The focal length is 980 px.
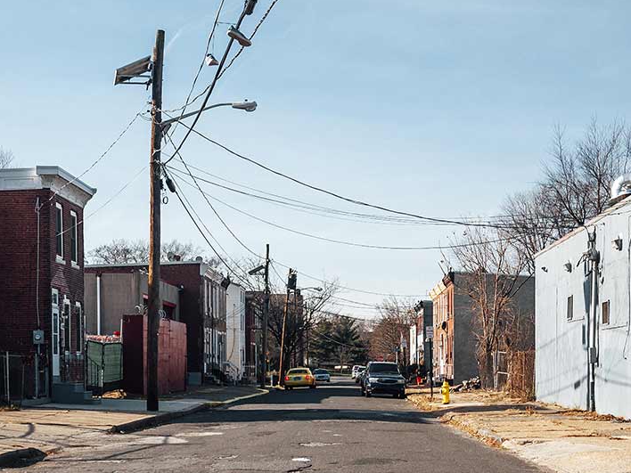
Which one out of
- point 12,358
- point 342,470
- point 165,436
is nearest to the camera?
point 342,470

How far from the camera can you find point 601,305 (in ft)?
89.5

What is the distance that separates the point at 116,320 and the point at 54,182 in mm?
20860

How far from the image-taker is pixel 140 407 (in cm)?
3003

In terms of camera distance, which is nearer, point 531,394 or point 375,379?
point 531,394

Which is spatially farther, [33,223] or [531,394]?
[531,394]

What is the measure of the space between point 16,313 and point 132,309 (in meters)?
20.0

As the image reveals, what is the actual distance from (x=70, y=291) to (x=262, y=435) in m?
17.5

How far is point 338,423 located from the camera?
24.0 meters

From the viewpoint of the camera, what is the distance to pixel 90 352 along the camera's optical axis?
1617 inches

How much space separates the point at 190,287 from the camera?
61.8 meters

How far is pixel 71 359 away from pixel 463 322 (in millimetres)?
37419

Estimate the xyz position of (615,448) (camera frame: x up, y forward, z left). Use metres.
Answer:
(-3.65, 16.87, -5.15)

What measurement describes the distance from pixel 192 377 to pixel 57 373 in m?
24.5

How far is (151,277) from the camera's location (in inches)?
1117

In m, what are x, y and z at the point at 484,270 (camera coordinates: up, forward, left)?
(-2.13, 61.67, -10.63)

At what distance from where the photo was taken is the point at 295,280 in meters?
76.3

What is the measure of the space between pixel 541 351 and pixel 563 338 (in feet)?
13.4

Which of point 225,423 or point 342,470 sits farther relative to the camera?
point 225,423

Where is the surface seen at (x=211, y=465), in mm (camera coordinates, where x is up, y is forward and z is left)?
(-3364, 14414, 1525)

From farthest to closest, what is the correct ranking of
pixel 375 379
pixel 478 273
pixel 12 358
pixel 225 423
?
pixel 478 273 → pixel 375 379 → pixel 12 358 → pixel 225 423

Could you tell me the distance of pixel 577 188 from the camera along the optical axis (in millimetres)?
56190

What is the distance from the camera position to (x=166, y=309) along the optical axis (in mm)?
58093
